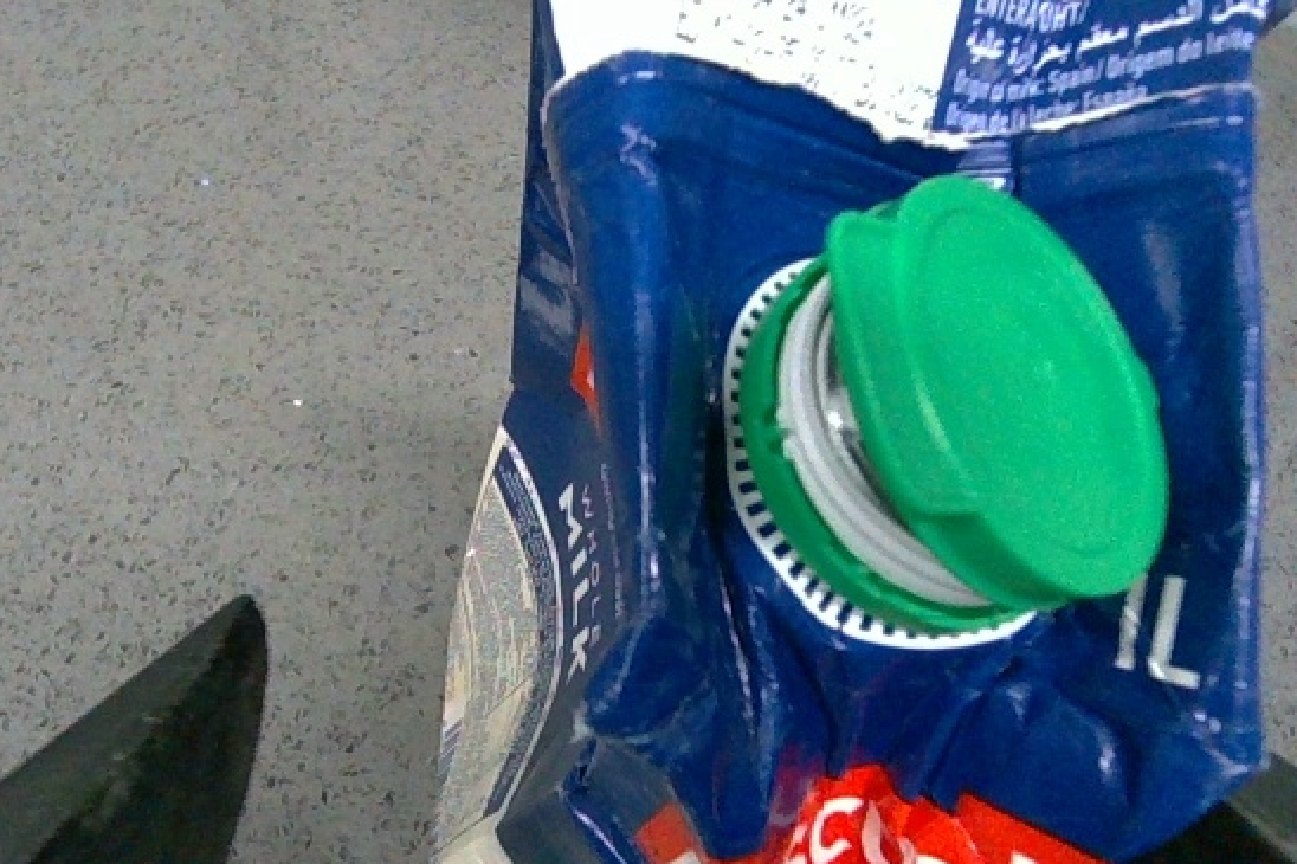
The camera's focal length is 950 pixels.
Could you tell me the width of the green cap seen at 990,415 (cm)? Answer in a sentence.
The real-world width of the green cap seen at 990,415 is close to 3.0 cm.
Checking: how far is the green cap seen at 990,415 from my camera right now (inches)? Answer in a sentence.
The distance from the camera to the green cap seen at 990,415 is 2.3 in.
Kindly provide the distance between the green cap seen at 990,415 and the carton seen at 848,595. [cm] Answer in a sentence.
The green cap seen at 990,415 and the carton seen at 848,595 sit about 1.6 cm from each other.
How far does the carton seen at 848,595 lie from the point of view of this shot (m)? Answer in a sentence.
The carton seen at 848,595 is at a depth of 0.066 m.
